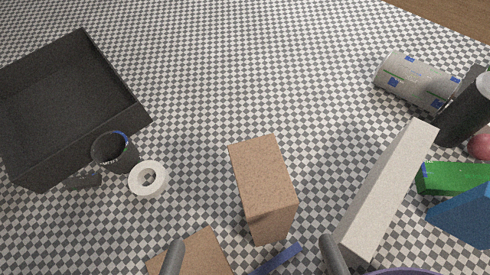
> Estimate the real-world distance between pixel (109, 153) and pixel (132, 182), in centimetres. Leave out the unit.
8.1
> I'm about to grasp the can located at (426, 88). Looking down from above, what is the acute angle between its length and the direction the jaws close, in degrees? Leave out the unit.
43
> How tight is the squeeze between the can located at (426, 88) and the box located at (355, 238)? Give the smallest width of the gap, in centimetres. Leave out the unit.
11.1
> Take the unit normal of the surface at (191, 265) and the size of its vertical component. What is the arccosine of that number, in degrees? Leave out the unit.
0
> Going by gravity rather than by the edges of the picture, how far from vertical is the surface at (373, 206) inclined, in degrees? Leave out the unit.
90
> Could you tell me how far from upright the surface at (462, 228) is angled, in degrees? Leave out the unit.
0
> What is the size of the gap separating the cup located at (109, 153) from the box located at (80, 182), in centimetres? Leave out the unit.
1.4
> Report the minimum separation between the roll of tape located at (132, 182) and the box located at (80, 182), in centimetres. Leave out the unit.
5.5
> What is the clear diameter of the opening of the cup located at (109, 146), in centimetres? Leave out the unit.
5.3
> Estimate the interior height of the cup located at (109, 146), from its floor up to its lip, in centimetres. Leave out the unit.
4.6
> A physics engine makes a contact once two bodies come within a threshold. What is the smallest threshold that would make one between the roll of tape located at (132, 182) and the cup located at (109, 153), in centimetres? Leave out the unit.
0.8
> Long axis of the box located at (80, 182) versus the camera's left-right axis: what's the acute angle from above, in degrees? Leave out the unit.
9
